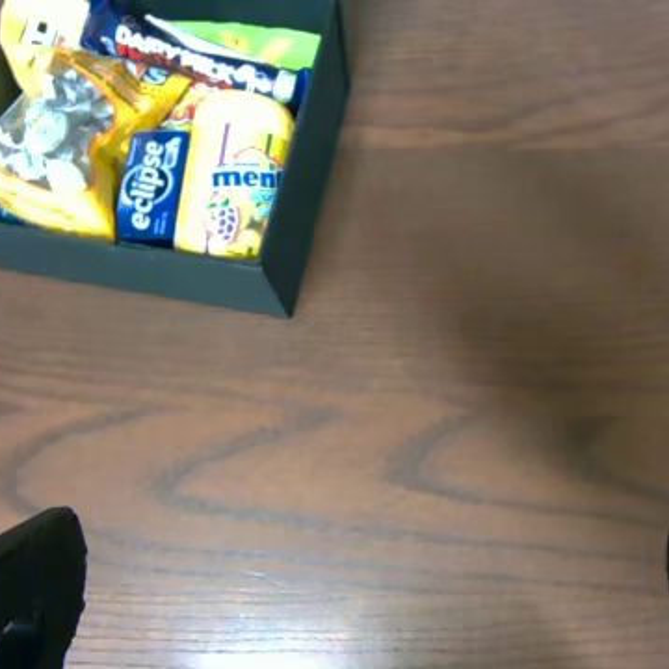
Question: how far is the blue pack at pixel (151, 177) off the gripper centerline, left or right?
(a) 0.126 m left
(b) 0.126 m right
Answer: a

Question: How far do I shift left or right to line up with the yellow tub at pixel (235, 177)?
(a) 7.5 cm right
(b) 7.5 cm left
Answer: b

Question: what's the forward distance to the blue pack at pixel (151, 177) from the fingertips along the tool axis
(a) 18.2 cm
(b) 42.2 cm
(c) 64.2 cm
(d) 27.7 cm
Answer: d

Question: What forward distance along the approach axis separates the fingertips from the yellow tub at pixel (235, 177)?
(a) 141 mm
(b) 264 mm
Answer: b

